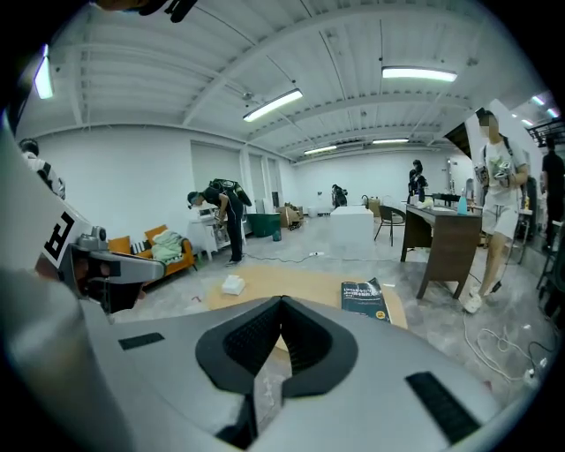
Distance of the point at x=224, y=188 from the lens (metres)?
Roughly 1.83 meters from the viewpoint.

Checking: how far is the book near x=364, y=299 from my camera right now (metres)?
I'd say 0.45 meters.

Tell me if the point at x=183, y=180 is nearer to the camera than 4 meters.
yes

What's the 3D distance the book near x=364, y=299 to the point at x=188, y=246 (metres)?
I get 2.19 meters.

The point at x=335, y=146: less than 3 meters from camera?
no

